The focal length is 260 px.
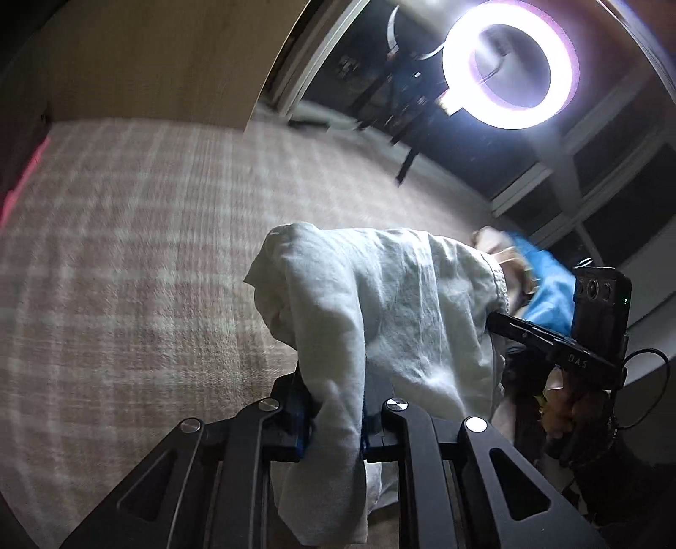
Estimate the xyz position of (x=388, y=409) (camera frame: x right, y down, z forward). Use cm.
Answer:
(1.7, 3.9, 7.3)

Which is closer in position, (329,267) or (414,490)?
(414,490)

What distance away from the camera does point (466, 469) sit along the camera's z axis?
5.1cm

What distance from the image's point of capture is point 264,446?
63mm

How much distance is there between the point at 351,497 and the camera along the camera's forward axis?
0.213 ft

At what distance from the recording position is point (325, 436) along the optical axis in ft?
0.235

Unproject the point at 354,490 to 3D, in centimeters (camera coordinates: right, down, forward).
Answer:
(0.6, 6.8, 6.6)

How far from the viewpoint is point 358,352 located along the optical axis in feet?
0.286

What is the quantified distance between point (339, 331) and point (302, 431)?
35mm

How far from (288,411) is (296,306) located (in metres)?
0.036

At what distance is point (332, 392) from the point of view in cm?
7.8

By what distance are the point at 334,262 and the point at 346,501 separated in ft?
0.292

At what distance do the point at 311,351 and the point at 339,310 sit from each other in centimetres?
1.7

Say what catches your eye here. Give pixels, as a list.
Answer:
- lifted white shirt [380, 304]

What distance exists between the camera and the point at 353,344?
0.285 ft

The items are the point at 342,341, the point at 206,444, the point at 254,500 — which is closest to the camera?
the point at 254,500

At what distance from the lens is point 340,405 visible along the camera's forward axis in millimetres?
75

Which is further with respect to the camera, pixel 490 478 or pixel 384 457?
pixel 384 457
